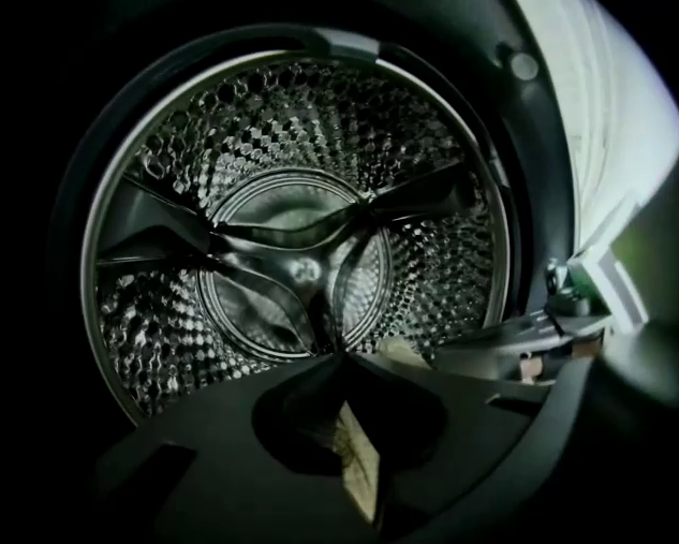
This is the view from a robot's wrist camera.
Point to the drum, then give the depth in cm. [299, 210], 39.7 cm
